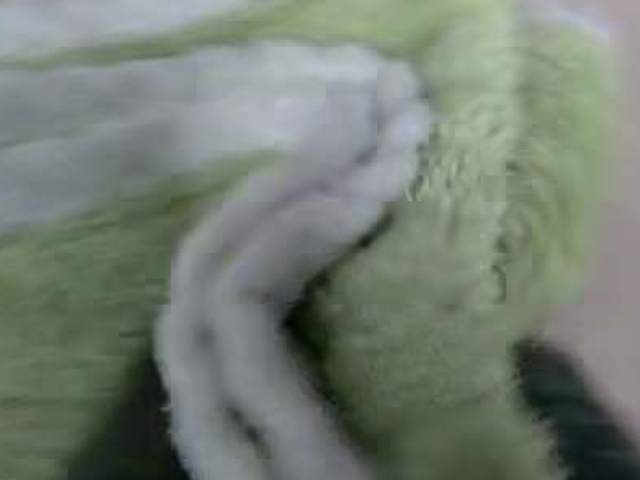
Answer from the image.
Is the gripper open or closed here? I can't say for certain, because only dark shapes that may be its fingers show at the bottom, partly hidden by the fabric.
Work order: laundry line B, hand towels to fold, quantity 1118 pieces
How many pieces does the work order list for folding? The work order lists 1118 pieces.
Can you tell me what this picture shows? It is a close-up of soft, fuzzy green and whitish-grey fabric, folded and bunched up, with dark shapes near the bottom and a pinkish surface at the right edge.
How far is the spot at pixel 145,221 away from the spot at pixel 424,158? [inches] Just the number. 1.4
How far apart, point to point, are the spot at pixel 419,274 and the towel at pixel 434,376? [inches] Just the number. 0.4
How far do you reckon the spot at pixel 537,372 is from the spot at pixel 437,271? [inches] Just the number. 0.6
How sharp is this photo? It is quite blurry, with blocky compression marks.
